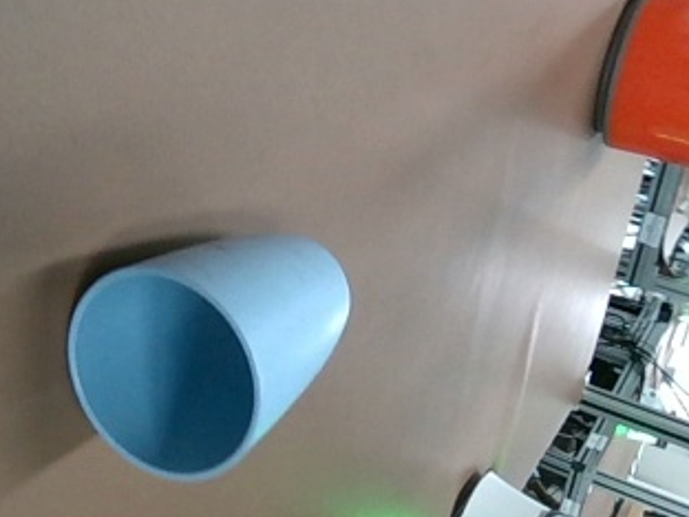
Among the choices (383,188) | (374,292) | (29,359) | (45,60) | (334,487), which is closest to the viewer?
(45,60)

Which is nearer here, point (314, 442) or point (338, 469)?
point (314, 442)

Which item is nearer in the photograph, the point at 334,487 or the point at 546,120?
the point at 334,487

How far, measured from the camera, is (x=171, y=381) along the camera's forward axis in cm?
33.8

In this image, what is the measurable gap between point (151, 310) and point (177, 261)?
0.03 metres

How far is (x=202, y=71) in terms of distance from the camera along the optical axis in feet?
1.08

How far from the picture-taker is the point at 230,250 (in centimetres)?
32.2

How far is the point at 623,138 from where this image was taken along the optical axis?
3.166 ft

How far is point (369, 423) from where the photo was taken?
0.60 meters

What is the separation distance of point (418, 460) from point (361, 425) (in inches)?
6.91

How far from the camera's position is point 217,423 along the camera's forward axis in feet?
1.08

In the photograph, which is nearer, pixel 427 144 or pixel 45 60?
pixel 45 60

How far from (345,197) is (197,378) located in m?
0.16

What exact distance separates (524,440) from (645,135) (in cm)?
47.6

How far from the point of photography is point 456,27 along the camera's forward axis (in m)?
0.54

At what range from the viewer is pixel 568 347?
130.8 centimetres

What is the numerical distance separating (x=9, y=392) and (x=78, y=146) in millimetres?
83

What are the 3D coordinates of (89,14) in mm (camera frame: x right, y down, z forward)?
(-77, -74, 270)

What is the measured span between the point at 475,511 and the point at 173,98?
0.75 metres

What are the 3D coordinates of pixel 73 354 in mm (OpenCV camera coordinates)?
(-93, 34, 300)

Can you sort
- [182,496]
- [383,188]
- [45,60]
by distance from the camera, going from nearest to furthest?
1. [45,60]
2. [182,496]
3. [383,188]

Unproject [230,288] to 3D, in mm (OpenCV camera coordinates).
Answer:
(-38, 10, 290)

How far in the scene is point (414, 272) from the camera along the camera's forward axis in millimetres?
593
